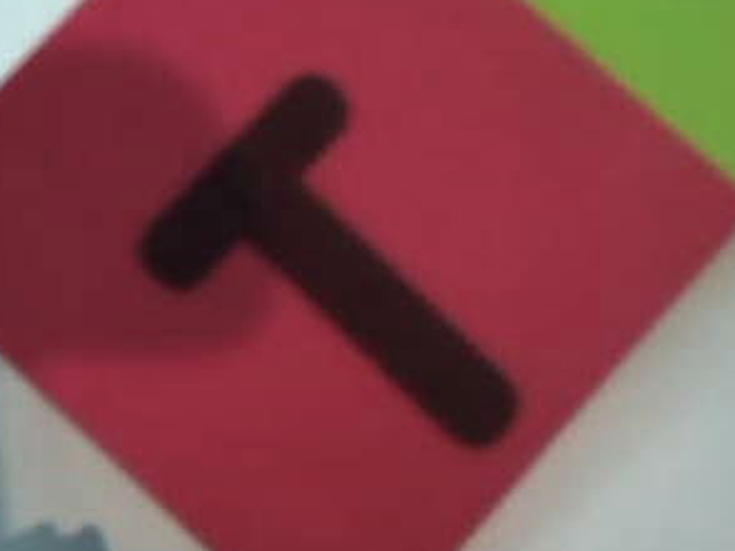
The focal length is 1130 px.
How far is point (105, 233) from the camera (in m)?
0.09
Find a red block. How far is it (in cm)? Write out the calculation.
Pixel: (504, 178)
Edge pixels: (84, 3), (548, 440)
Span in pixels = sqrt((548 - 84)^2 + (440 - 3)^2) = 637 px
Actual span ≈ 4.9 cm
Depth = focal length * actual span / span in pixels = 1130 * 4.9 / 637 = 8.7 cm
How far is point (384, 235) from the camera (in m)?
0.09
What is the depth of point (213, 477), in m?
0.08
